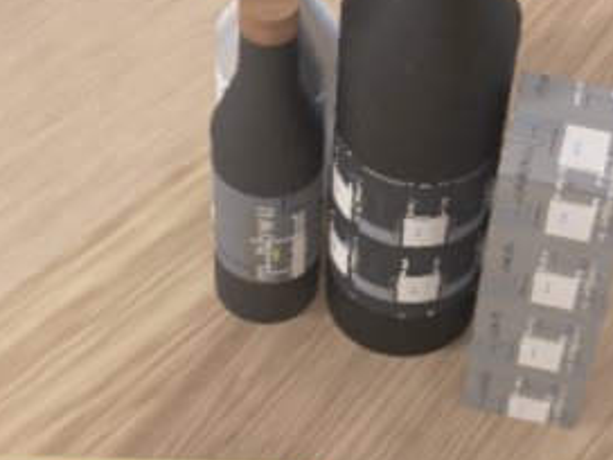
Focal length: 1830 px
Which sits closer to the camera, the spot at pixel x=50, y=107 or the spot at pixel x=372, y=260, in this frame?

The spot at pixel x=372, y=260

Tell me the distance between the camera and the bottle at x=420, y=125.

Approximately 88.0cm

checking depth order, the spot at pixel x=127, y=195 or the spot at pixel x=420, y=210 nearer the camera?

The spot at pixel x=420, y=210

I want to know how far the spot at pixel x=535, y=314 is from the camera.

Approximately 93.5cm

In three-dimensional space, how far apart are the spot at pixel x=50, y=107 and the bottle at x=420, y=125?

Approximately 141.2cm

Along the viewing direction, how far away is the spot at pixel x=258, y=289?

Approximately 102.4cm

